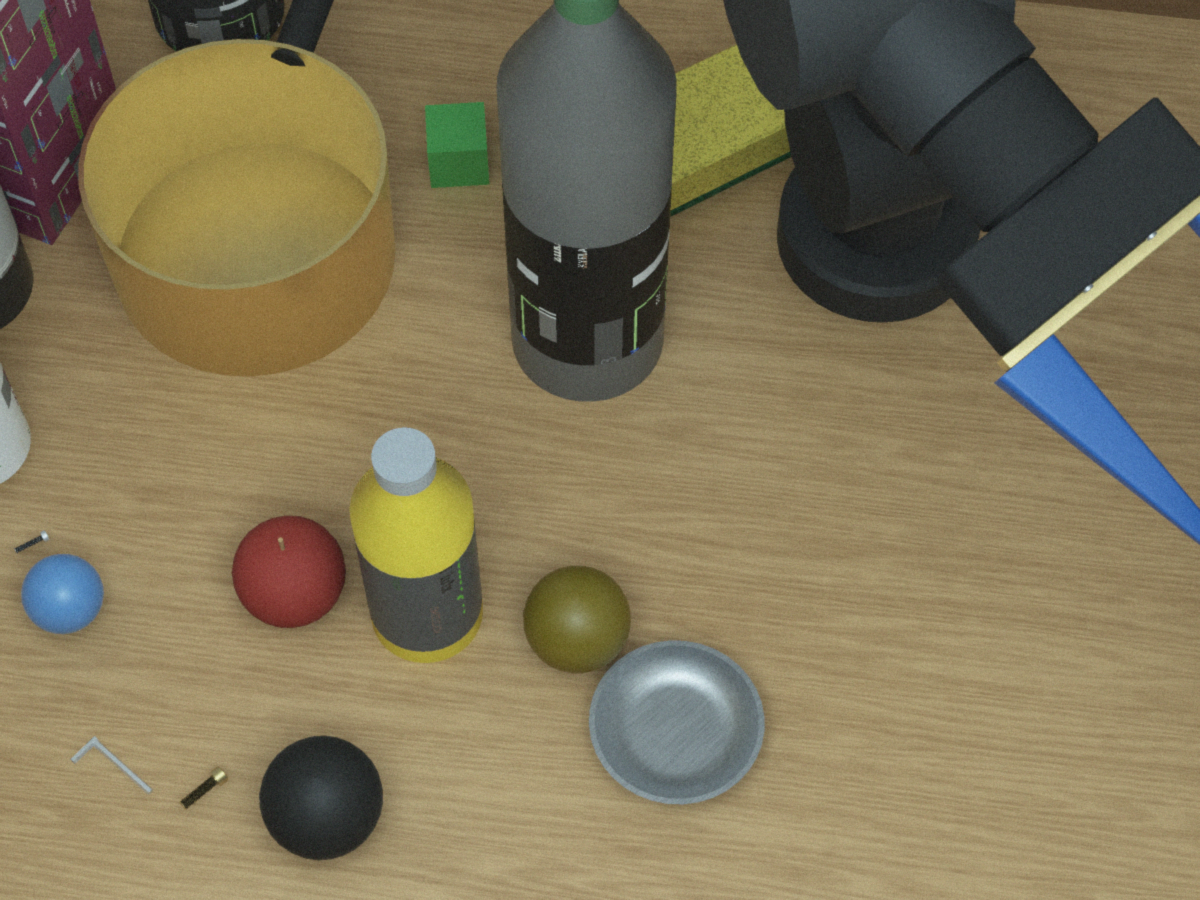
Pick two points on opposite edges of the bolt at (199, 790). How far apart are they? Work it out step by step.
True span: about 2.7 cm
Edge pixels: (182, 805), (223, 772)
Apparent span = sqrt((223 - 182)^2 + (805 - 772)^2) = 53 px
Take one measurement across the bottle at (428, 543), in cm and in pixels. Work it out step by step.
True span: about 5.9 cm
Edge pixels: (357, 551), (475, 538)
Apparent span = sqrt((475 - 357)^2 + (551 - 538)^2) = 119 px
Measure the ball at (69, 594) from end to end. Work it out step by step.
True span: about 4.2 cm
Edge pixels: (21, 594), (103, 594)
Apparent span = 103 - 21 = 82 px
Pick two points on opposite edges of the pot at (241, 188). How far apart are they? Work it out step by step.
True span: about 19.2 cm
Edge pixels: (186, 48), (310, 362)
Apparent span = sqrt((310 - 186)^2 + (362 - 48)^2) = 338 px
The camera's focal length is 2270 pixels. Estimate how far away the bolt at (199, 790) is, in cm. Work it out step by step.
Depth = focal length * true span / apparent span = 2270 * 2.7 / 53 = 115.6 cm
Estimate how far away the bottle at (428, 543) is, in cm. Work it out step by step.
Depth = focal length * true span / apparent span = 2270 * 5.9 / 119 = 112.5 cm
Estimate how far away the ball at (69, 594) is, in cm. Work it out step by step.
Depth = focal length * true span / apparent span = 2270 * 4.2 / 82 = 116.3 cm
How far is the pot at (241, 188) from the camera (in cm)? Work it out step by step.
Depth = focal length * true span / apparent span = 2270 * 19.2 / 338 = 128.9 cm
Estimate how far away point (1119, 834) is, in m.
1.163
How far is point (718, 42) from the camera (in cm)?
141.2
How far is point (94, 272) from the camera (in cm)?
132.8
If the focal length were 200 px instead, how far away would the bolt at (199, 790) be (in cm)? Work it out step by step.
Depth = focal length * true span / apparent span = 200 * 2.7 / 53 = 10.2 cm
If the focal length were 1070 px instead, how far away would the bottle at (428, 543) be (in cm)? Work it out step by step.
Depth = focal length * true span / apparent span = 1070 * 5.9 / 119 = 53.1 cm
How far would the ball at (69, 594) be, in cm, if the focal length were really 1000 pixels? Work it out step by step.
Depth = focal length * true span / apparent span = 1000 * 4.2 / 82 = 51.2 cm
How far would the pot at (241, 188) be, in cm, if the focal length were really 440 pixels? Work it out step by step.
Depth = focal length * true span / apparent span = 440 * 19.2 / 338 = 25.0 cm
